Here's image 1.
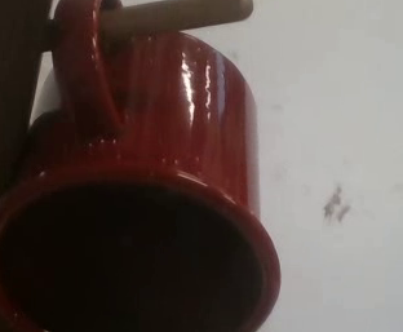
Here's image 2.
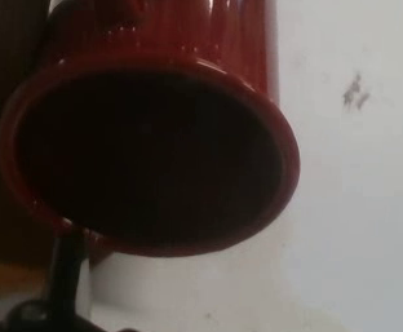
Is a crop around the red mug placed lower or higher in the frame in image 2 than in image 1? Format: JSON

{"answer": "higher"}

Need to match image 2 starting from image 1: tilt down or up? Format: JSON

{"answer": "down"}

